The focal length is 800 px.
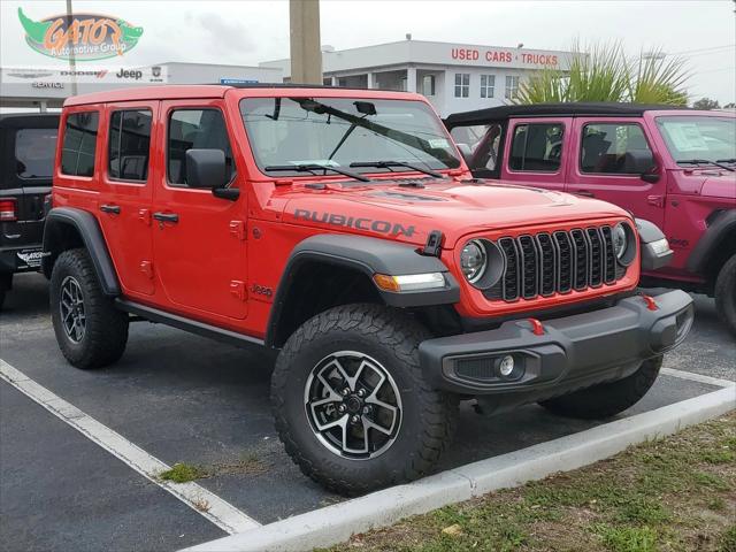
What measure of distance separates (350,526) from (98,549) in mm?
1047

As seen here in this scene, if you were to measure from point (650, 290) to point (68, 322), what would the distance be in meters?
4.21

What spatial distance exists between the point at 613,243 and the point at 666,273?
3.22 metres

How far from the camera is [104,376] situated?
19.1ft

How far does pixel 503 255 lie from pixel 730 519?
1451mm

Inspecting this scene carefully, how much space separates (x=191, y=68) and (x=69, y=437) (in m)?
45.2

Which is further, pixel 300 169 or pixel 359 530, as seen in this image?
pixel 300 169

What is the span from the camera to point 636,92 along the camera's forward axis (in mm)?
11469

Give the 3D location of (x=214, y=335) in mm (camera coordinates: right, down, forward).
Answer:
(-899, 347, 4660)

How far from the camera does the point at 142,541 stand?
332cm

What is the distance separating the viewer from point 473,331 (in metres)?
3.52

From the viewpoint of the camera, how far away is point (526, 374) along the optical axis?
3.30 metres

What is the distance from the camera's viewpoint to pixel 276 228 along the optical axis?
4094 millimetres

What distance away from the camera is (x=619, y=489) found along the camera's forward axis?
3.60 meters

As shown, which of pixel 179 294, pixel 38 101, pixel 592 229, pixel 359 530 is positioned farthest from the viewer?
pixel 38 101

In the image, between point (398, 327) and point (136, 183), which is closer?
point (398, 327)

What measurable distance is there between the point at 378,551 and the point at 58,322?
395 cm

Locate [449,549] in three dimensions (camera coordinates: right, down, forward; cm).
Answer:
(31, 105, 307)

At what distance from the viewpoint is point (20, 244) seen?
7.58m

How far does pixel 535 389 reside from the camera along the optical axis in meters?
3.32

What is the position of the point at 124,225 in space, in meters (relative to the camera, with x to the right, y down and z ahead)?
(-1.63, -0.34, 5.34)

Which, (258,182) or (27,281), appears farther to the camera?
(27,281)

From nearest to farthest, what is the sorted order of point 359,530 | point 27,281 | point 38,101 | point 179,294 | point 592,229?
point 359,530, point 592,229, point 179,294, point 27,281, point 38,101
